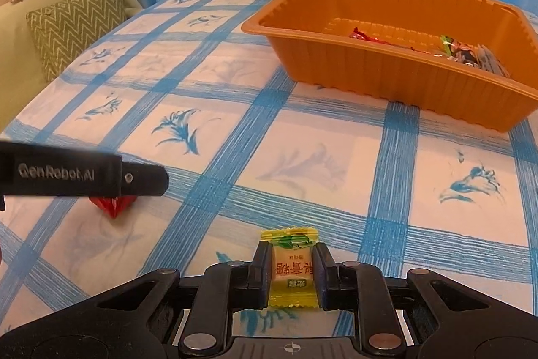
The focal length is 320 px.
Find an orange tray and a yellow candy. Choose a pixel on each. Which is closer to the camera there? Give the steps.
Orange tray: at (398, 85), depth ≈ 24.4 cm
Yellow candy: at (292, 273), depth ≈ 13.2 cm
Depths: 13.2 < 24.4
Closer to the camera: yellow candy
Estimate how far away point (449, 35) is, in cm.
33.6
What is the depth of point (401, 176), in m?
0.211
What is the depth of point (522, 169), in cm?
20.6
